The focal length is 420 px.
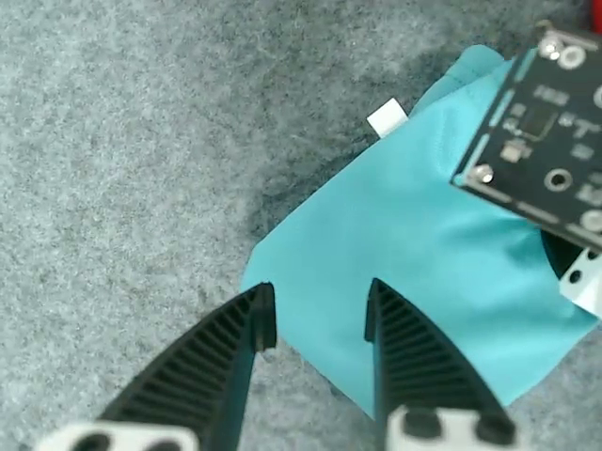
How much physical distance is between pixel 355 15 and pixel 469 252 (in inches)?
4.59

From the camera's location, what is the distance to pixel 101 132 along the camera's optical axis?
0.210 metres

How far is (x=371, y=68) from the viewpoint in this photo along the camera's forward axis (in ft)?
0.645

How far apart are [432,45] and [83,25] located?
0.534 ft

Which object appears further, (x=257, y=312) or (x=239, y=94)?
(x=239, y=94)

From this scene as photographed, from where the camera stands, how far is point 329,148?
8.07 inches

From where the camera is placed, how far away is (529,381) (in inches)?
7.25

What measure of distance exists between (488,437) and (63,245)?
0.715 feet

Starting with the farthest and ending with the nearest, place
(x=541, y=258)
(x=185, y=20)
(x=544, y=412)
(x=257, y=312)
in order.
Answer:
(x=544, y=412) → (x=185, y=20) → (x=541, y=258) → (x=257, y=312)

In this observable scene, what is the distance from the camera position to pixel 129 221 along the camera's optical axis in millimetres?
218

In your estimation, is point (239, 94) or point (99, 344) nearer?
point (239, 94)

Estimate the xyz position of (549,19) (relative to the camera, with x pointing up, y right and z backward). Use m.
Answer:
(0.092, 0.111, -0.188)

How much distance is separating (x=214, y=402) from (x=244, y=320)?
0.096 feet

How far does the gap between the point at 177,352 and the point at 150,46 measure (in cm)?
15.9

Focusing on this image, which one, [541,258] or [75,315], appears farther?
[75,315]

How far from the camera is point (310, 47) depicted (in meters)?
0.196

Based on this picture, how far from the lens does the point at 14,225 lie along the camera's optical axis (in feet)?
0.729

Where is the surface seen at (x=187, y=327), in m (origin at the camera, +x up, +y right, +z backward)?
(-0.054, -0.060, -0.228)

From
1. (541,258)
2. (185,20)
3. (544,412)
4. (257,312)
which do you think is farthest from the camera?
(544,412)

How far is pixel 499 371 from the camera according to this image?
184 millimetres

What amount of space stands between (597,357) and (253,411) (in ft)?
0.602

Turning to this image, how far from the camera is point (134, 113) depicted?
207 millimetres

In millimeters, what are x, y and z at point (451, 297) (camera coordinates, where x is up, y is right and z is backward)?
(-30, 64, -180)
